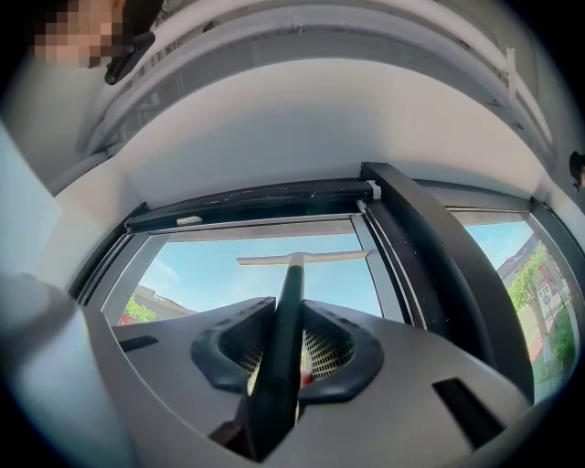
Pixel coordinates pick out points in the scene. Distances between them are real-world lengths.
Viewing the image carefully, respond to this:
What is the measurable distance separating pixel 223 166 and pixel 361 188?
14.50 inches

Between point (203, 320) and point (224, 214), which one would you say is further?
point (224, 214)

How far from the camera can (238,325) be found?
2.49 inches

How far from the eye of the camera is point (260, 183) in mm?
395

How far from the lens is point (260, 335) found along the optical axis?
8.2 centimetres

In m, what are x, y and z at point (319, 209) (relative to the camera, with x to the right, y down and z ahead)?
(0.056, -0.041, 0.257)

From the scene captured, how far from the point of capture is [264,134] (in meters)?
0.299

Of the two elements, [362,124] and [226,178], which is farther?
[226,178]

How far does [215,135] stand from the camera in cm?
29.8

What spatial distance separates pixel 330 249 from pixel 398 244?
153mm

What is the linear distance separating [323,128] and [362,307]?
0.380 metres

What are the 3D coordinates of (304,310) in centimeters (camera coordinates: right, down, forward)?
(1.2, 6.2, 9.9)

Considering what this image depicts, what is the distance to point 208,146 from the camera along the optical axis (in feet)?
1.041

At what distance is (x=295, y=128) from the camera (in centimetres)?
28.6

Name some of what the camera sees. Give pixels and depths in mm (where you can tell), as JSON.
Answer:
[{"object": "dark handle", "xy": [279, 357], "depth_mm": 69}, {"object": "crossbar blade", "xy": [302, 259]}]

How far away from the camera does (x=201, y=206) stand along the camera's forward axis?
290 mm

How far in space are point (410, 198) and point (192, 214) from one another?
0.447m

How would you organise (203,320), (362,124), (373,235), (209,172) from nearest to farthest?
(203,320) < (373,235) < (362,124) < (209,172)
